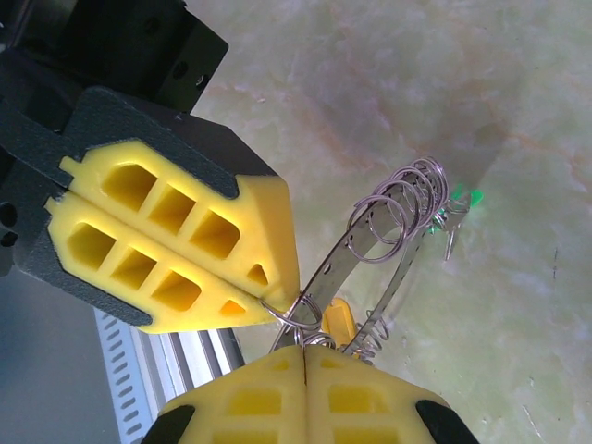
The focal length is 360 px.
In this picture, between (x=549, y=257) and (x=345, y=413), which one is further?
(x=549, y=257)

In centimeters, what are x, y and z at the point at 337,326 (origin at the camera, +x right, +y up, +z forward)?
(2.7, -7.4, 25.6)

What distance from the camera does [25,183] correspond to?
0.087 meters

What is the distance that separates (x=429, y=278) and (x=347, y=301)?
0.195 ft

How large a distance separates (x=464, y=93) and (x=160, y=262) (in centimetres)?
25.6

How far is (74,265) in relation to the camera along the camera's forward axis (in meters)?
0.089

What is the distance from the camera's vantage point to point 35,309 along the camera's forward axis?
15.92 inches

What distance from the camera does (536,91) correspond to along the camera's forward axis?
9.58 inches

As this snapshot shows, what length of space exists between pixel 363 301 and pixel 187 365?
16.6 centimetres

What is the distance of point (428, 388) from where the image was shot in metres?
0.228

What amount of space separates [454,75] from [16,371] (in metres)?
0.524

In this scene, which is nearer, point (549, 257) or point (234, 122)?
point (549, 257)

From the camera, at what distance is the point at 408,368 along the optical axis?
0.235 meters

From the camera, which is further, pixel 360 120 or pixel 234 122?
pixel 234 122

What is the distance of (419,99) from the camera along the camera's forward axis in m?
0.276

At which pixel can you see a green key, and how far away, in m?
(476,197), 0.243 m

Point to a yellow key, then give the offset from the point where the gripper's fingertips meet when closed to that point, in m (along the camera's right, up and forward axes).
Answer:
[339, 321], offset (0.027, -0.034, 0.163)

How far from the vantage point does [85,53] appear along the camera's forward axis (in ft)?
0.315

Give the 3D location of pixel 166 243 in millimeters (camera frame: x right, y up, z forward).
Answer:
(-32, -5, 88)
